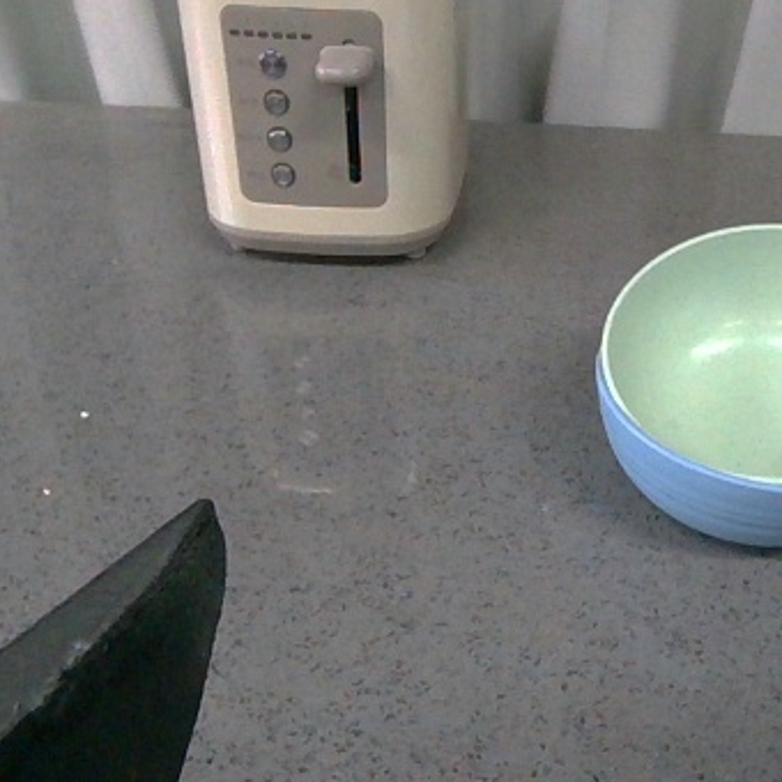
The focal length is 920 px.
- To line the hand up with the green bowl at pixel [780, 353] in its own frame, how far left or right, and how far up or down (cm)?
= right 11, down 14
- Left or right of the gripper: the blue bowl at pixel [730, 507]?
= right
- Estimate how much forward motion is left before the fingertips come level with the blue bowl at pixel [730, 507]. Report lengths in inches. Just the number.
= 7
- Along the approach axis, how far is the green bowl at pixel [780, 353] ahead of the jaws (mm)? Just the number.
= 280
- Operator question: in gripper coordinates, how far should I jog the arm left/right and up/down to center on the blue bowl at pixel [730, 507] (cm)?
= right 7, down 15
